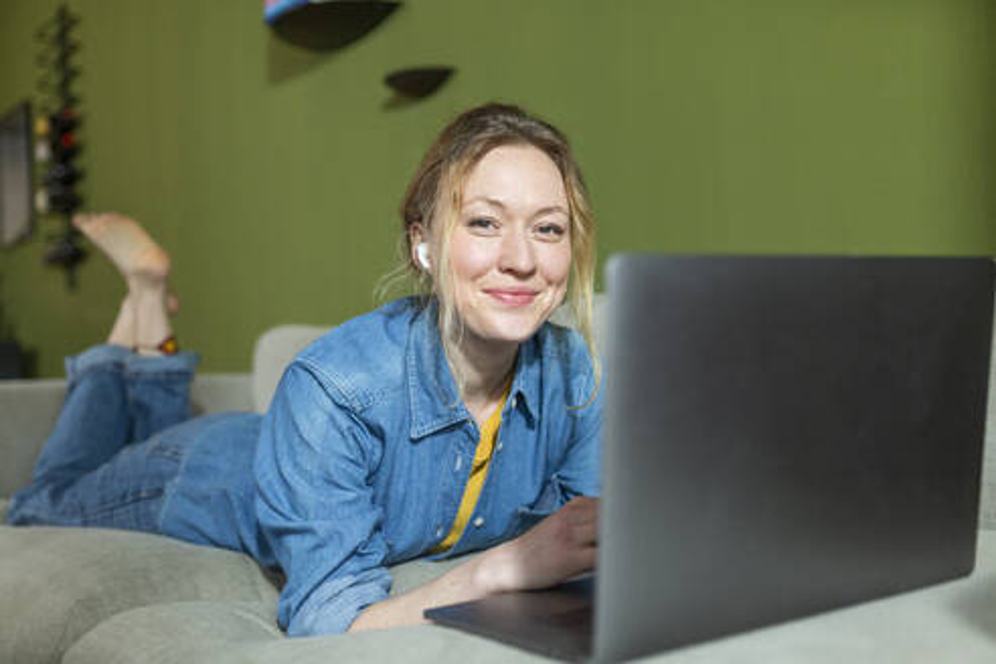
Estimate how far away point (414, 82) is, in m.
2.598
